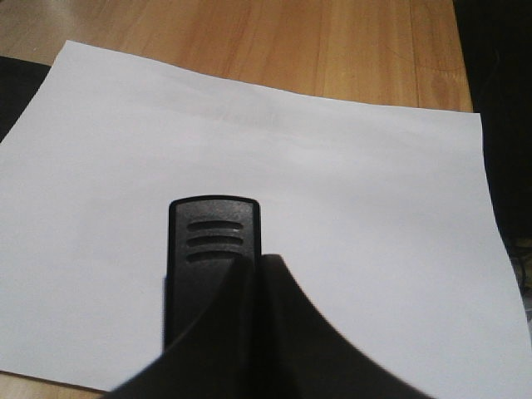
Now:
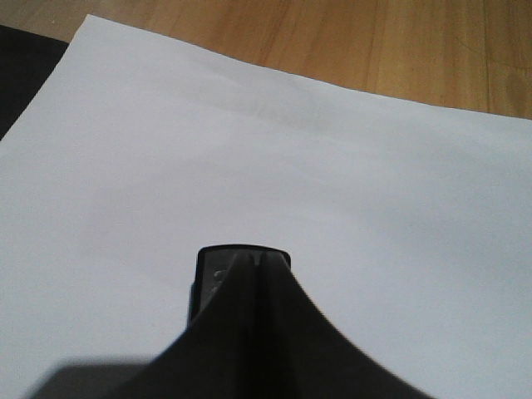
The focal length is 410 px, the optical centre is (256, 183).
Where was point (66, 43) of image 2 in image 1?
[48, 66]
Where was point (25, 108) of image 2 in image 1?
[14, 122]
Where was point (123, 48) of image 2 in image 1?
[100, 68]
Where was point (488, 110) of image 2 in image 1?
[417, 105]
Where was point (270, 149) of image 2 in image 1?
[235, 147]
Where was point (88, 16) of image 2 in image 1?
[67, 42]
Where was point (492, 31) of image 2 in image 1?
[419, 41]
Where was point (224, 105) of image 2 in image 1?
[193, 113]
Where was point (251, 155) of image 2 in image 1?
[219, 152]
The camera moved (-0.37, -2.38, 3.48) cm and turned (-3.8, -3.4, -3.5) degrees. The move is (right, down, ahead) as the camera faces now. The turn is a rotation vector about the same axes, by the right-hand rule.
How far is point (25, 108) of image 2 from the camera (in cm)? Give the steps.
In image 1: (14, 122)
Lens distortion: small
With the camera's turn undone = (14, 122) rotated by (3.8, 3.4, 3.5) degrees = (48, 83)
Shift in y = 83 - 108 = -25 px
Pixels from centre = 83 - 183 = -100 px
Depth = (focal length * move down - pixels from centre * move ahead) / shift = (410 * (-2.38) - (-100) * 3.48) / (-25) = (-975.8 - (-348)) / (-25) = -627.8 / (-25) = 25.1 cm
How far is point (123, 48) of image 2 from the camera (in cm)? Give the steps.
In image 1: (100, 68)
Lens distortion: small
With the camera's turn undone = (100, 68) rotated by (3.8, 3.4, 3.5) degrees = (132, 32)
Shift in y = 32 - 48 = -16 px
Pixels from centre = 32 - 183 = -151 px
Depth = (focal length * move down - pixels from centre * move ahead) / shift = (410 * (-2.38) - (-151) * 3.48) / (-16) = (-975.8 - (-525.48)) / (-16) = -450.32 / (-16) = 28.1 cm
